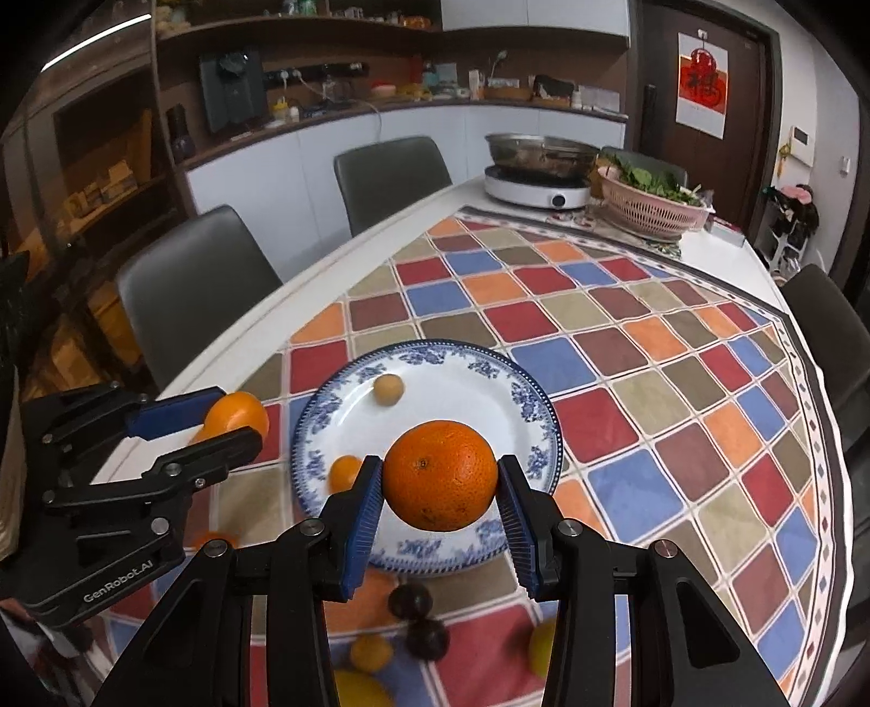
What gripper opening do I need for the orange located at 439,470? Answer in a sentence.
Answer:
I'd estimate 4.0 cm.
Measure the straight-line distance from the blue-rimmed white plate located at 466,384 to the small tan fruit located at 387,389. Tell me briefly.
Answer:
Straight line: 7.2 cm.
